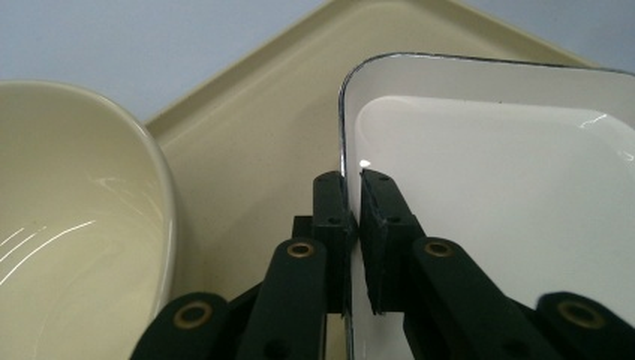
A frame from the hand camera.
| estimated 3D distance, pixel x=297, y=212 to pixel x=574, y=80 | 13 centimetres |
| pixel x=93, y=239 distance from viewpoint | 14 centimetres |
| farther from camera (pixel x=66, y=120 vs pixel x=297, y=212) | pixel x=297, y=212 |
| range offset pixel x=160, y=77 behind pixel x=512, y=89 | 4 centimetres |
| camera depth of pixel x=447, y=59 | 13 centimetres |
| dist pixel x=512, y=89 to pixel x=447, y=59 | 4 centimetres |
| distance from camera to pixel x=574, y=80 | 14 centimetres |
